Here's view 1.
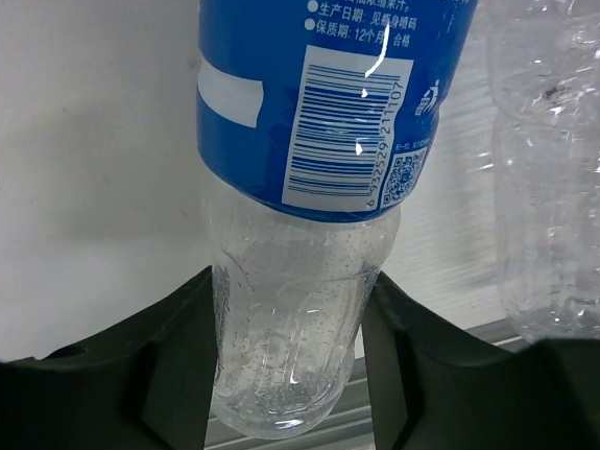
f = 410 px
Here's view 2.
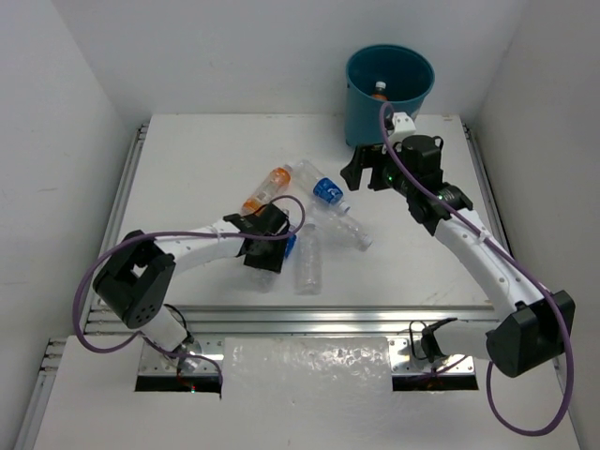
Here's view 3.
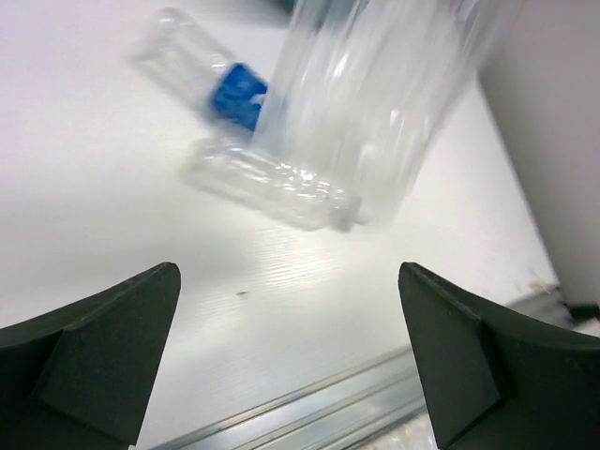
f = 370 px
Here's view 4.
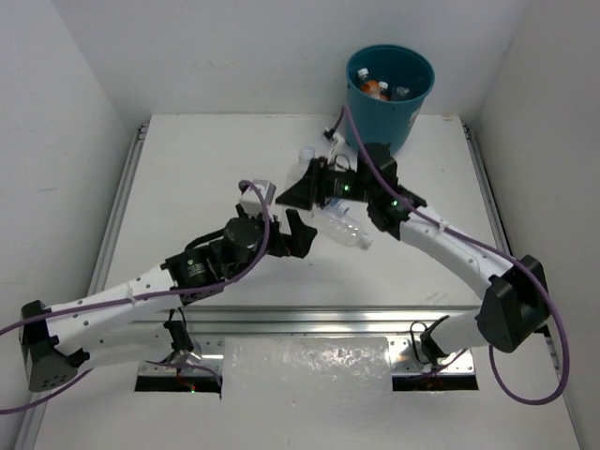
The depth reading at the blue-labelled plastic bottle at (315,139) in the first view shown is 8 centimeters.
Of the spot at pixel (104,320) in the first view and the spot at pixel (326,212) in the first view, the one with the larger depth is the spot at pixel (104,320) in the first view.
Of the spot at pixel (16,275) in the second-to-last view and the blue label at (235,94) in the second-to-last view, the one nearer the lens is the spot at pixel (16,275) in the second-to-last view.
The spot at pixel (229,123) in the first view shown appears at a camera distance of 9 centimeters.
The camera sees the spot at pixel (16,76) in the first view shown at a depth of 13 centimeters.
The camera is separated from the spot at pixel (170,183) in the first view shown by 15 centimeters.
